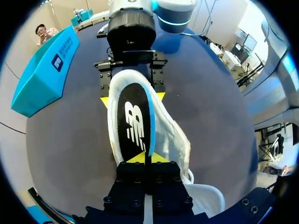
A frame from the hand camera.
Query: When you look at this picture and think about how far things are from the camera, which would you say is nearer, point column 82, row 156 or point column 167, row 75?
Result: Point column 82, row 156
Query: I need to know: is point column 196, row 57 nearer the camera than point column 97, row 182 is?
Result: No
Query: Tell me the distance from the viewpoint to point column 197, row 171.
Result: ~17.8 cm
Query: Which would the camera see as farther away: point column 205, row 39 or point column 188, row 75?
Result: Point column 205, row 39
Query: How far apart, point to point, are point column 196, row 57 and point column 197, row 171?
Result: ~37.0 cm
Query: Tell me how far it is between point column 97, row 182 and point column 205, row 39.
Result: ~249.2 cm
